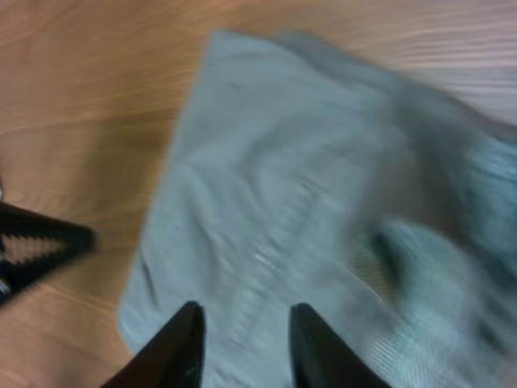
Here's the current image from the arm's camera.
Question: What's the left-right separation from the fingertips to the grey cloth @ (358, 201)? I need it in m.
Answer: right 0.078 meters

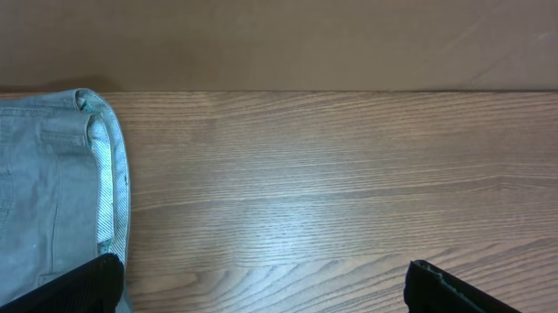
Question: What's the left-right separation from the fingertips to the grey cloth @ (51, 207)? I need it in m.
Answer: left 0.221 meters

